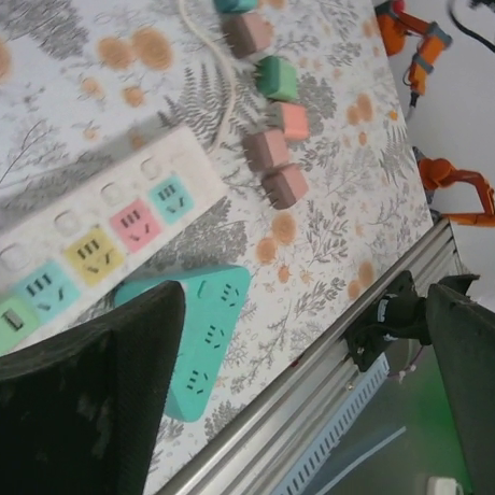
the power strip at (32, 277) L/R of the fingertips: Left
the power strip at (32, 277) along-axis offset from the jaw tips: 8.1 centimeters
